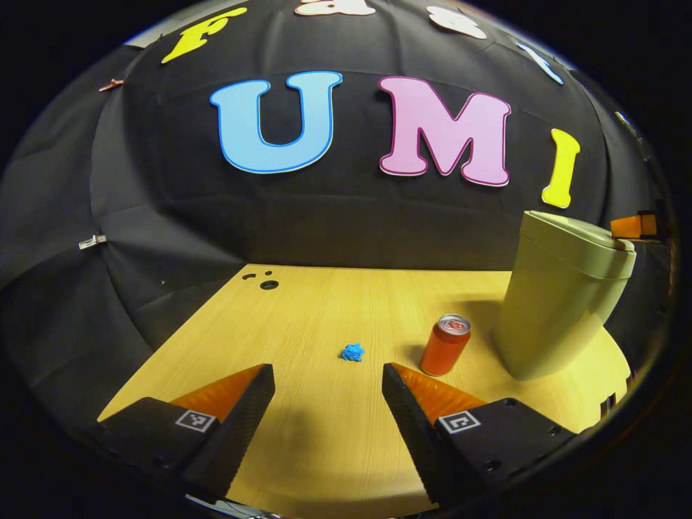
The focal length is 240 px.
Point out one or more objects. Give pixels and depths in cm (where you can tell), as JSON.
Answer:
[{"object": "orange pop can", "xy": [445, 345], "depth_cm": 29.8}, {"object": "pale green bin", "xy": [553, 310]}, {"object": "wooden table", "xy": [311, 310], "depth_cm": 51.5}, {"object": "small blue crumpled paper", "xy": [352, 352], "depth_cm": 36.9}]

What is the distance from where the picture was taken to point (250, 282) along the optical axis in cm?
63.0

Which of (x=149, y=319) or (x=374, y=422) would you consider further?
(x=149, y=319)

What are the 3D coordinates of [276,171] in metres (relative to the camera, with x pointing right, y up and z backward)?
(-0.167, 0.248, -0.516)

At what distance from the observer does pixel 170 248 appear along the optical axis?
1.886ft

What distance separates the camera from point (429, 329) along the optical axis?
1.488ft

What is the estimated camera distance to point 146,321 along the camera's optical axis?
0.520 m

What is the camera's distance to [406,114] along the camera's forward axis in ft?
1.426

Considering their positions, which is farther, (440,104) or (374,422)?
(440,104)

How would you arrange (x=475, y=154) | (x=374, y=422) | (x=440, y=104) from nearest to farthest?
1. (x=374, y=422)
2. (x=440, y=104)
3. (x=475, y=154)

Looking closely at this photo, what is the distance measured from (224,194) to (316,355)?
1.690 feet

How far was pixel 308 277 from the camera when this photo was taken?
2.177ft

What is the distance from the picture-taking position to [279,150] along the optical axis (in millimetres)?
487

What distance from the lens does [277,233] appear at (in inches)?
24.76

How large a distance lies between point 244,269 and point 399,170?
58.2cm

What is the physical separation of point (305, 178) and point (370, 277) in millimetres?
361

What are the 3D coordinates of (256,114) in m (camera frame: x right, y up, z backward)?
(-0.206, 0.408, -0.430)

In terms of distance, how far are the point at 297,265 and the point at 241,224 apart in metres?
0.225
